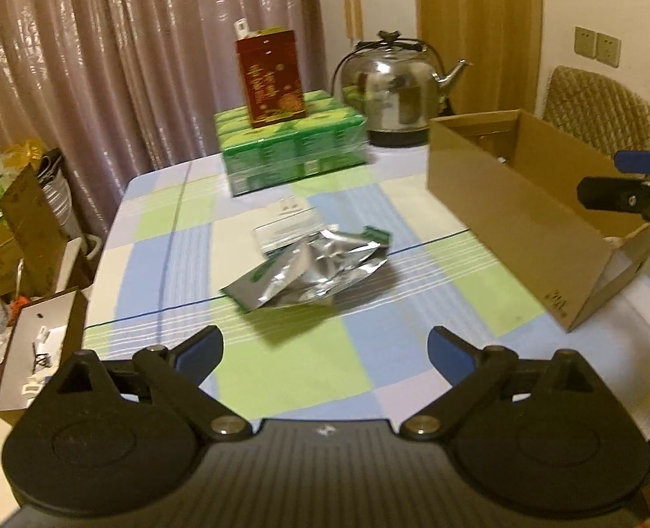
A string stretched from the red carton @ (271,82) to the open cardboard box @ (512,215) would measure 43.7 cm.
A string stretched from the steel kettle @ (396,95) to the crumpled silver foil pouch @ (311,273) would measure 47.1 cm.
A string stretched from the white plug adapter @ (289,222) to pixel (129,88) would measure 131.0 cm.
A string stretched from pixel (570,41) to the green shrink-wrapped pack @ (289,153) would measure 94.7 cm.
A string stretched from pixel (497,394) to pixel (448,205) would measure 46.1 cm.
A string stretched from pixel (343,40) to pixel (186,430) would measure 135.4 cm.
